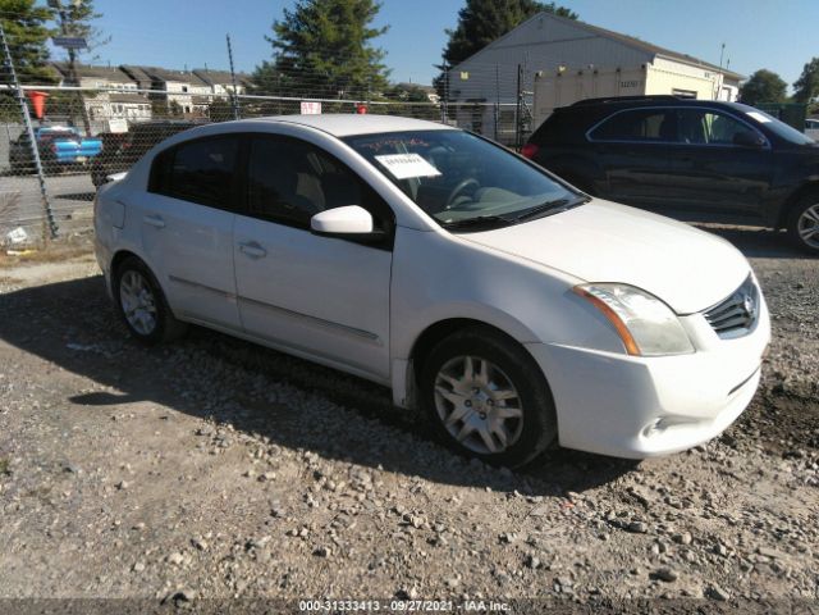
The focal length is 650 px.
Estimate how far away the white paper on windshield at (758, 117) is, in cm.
746.9
